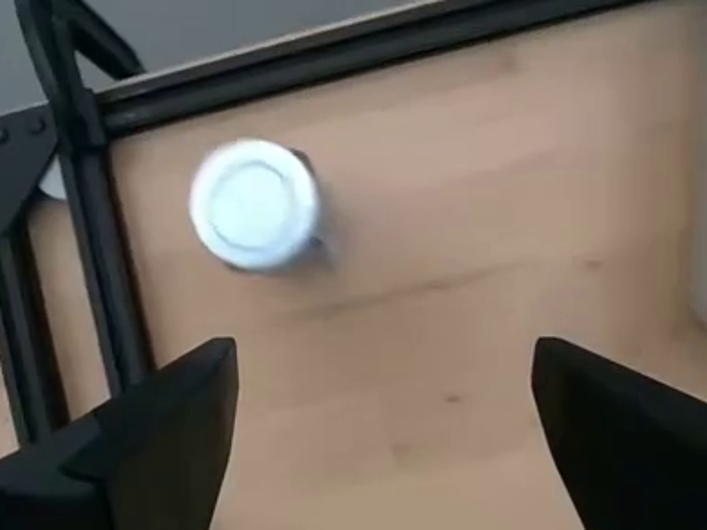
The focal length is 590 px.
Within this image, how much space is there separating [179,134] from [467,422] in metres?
0.21

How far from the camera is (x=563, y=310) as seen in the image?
0.30 metres

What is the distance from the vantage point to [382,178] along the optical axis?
30.4 cm

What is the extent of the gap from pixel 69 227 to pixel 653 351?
30.8cm

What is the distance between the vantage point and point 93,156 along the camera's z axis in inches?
11.42

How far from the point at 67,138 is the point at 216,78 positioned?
0.08m

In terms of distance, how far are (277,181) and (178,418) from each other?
132mm

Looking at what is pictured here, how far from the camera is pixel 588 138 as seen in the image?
30.1cm

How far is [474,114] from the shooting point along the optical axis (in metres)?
0.30

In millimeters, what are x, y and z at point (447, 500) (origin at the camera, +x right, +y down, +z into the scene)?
(48, 121, 301)

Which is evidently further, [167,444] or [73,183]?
[73,183]

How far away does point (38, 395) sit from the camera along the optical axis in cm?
28.9

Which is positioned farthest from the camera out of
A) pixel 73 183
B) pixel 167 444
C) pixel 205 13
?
pixel 205 13

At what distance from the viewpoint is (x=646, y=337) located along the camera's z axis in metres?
0.30

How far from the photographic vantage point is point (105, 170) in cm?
29.6

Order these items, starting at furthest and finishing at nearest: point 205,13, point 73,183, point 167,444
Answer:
point 205,13 → point 73,183 → point 167,444

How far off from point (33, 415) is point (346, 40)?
24.6 centimetres

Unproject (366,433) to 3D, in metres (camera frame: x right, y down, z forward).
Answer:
(0.006, 0.087, 0.303)

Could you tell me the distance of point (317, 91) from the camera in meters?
0.30

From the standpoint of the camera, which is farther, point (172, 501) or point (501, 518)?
point (501, 518)

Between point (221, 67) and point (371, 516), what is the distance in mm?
240

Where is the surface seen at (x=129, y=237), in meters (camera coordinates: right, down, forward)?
(-0.120, -0.015, 0.309)

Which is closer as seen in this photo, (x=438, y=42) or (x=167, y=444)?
(x=167, y=444)
